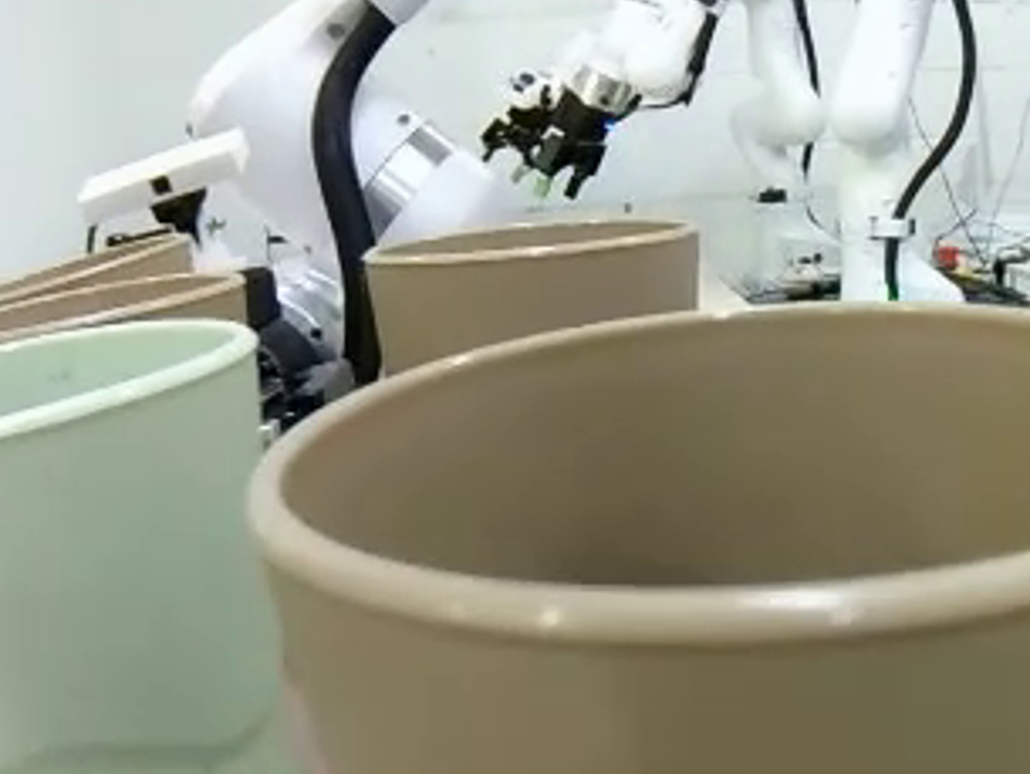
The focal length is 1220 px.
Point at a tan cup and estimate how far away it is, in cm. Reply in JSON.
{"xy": [775, 704], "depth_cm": 6.0}
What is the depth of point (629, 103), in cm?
172.3
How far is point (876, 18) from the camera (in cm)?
165.0
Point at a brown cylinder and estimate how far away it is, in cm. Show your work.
Location: (481, 288)
Edge pixels: (378, 311), (698, 245)
Size in pixels = sqrt((698 - 378)**2 + (311 - 245)**2) = 327 px
Real size ~ 8.0 cm
Depth = focal length * real size / size in pixels = 1220 * 8.0 / 327 = 29.8 cm
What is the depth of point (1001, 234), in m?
2.666
